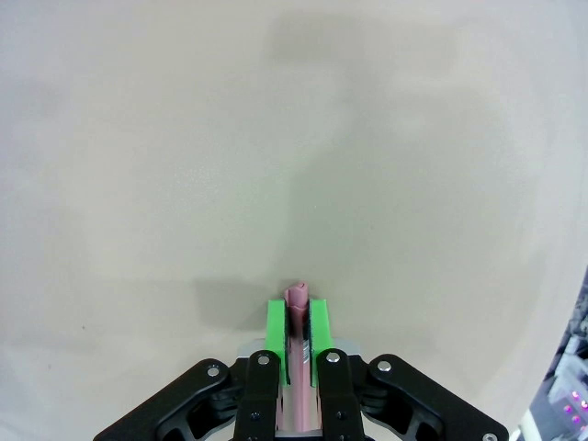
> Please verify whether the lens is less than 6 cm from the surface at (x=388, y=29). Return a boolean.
False
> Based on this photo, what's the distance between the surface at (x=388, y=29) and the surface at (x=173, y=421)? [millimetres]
Around 160 mm.
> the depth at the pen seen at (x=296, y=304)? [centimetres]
Around 15.3 cm.
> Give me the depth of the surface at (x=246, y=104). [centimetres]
Around 12.6 cm.
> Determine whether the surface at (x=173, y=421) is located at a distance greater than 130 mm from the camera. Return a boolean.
False
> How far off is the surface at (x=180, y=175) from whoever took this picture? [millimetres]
Around 135 mm.
